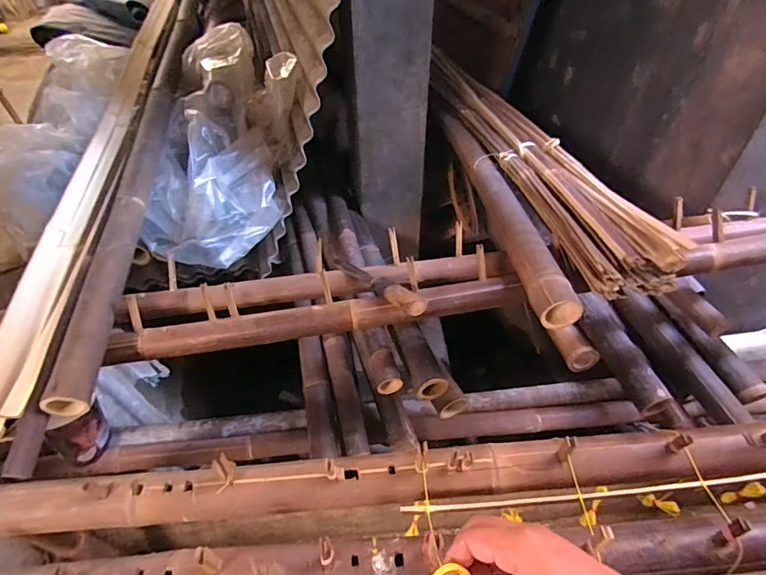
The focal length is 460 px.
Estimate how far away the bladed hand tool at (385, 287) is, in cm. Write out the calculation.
Edges: (335, 259), (424, 311)
Real size parallel to the image plane ≈ 21.2 cm
Size in the image = √((424 − 335)² + (311 − 259)²) = 103 px
Distance from the camera = focal length × real size ÷ size in the image = 460 × 21.2 ÷ 103 = 94.7 cm
